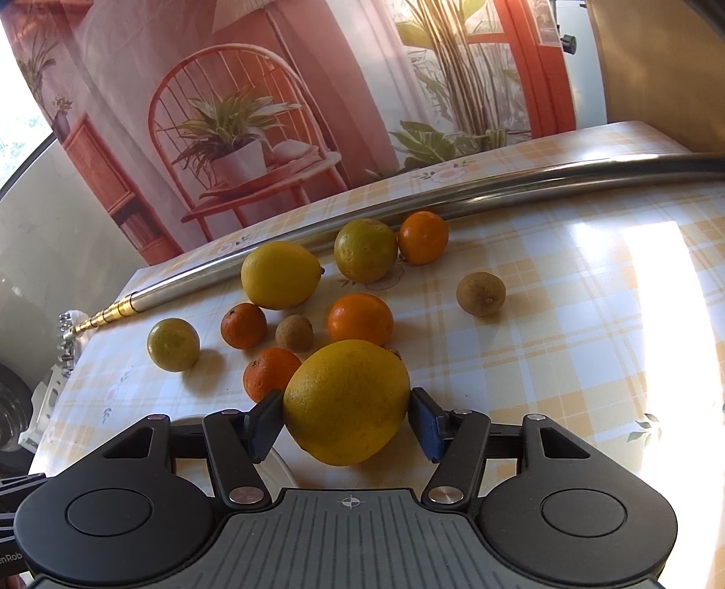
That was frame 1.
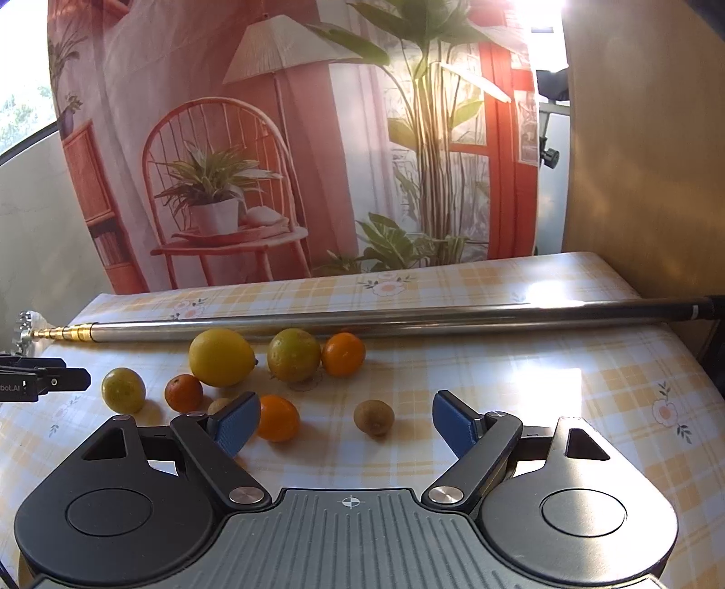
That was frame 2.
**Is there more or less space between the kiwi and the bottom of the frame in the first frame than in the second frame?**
more

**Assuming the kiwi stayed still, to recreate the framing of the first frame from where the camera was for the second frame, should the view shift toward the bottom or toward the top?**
toward the bottom

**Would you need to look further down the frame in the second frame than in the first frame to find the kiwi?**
yes

